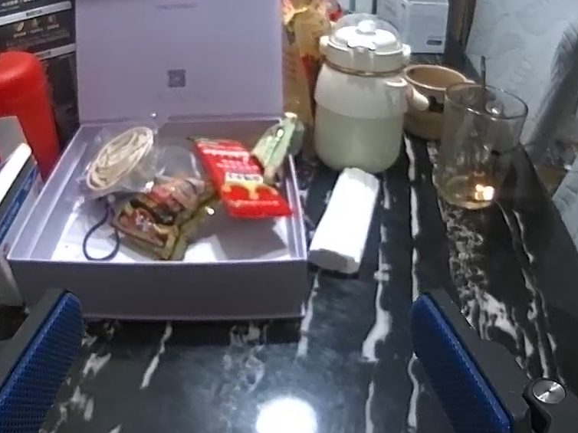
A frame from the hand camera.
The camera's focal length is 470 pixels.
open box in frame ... yes
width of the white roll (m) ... 0.044
